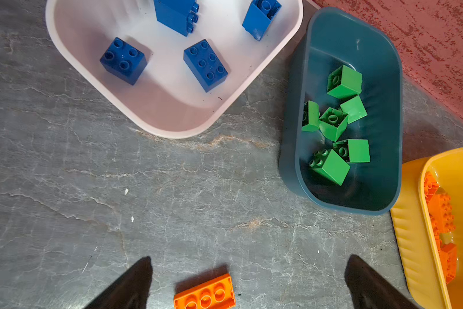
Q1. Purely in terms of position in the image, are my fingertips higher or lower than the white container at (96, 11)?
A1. The fingertips are lower in the image.

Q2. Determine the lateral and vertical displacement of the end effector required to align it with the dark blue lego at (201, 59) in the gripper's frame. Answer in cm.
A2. Shift 5.3 centimeters left and 7.7 centimeters up.

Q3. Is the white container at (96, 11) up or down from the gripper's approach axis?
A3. Move the gripper up.

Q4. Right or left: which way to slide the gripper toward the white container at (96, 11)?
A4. Left, as far as I can tell.

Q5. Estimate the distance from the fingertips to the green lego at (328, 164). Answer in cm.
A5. Looks like 20.7 centimeters.

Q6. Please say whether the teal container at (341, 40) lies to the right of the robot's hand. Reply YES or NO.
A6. YES

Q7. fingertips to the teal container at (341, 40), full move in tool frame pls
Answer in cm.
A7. Move 14.5 centimeters right, 9.8 centimeters up and 27.7 centimeters forward.

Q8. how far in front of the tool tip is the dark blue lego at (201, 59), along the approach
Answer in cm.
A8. The dark blue lego at (201, 59): 19.6 centimeters.

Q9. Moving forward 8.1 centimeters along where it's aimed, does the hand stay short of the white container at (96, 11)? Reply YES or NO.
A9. YES

